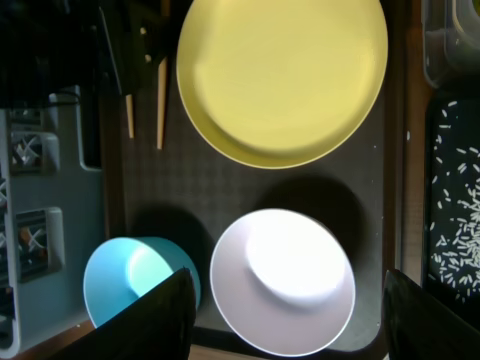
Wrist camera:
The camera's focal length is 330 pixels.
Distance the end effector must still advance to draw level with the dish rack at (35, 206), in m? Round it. About 0.18 m.
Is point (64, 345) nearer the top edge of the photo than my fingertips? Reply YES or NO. NO.
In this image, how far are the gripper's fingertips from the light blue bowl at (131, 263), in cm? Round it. About 31 cm.
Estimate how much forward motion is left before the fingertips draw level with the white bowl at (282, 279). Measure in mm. About 164 mm.
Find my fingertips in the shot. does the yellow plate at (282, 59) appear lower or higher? Higher.
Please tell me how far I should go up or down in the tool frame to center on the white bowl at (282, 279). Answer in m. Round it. 0.14 m down.
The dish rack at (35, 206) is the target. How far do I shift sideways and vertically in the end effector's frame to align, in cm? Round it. 23 cm to the left; 7 cm down.
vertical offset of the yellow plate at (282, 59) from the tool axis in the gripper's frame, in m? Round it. 0.05 m up.
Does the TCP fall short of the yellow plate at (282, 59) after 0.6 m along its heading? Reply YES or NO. NO.
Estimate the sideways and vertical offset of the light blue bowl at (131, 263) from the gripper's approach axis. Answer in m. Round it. 0.17 m to the left; 0.16 m down.
